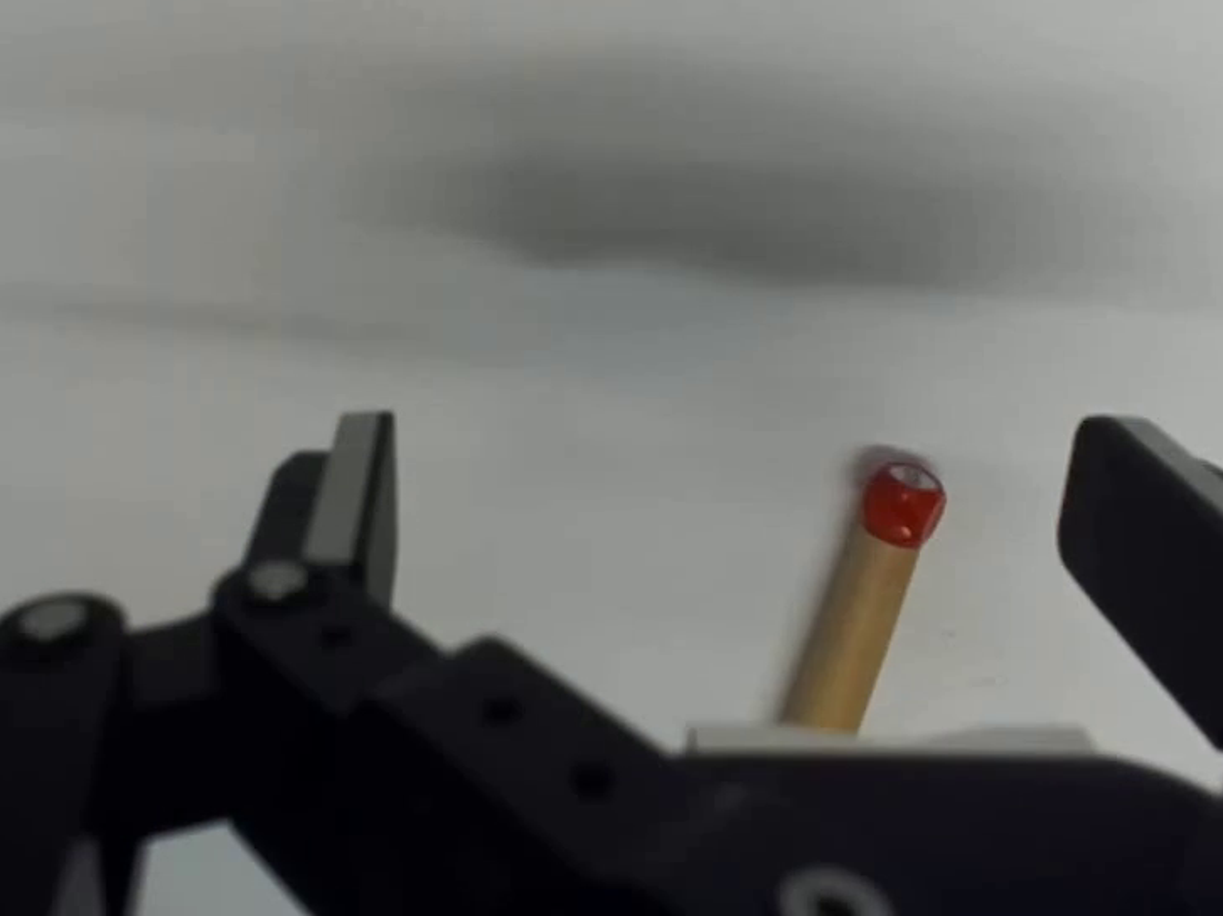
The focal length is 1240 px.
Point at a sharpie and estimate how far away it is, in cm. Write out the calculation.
Location: (849, 628)
Edges: (824, 582), (901, 611)
Size in the image = sqrt((901 - 824)^2 + (611 - 582)^2) = 82 px
Real size: about 1.5 cm
Distance from the camera = focal length * real size / size in the image = 1240 * 1.5 / 82 = 22.7 cm
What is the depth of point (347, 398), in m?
0.25
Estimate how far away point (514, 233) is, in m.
0.23
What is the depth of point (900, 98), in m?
0.21
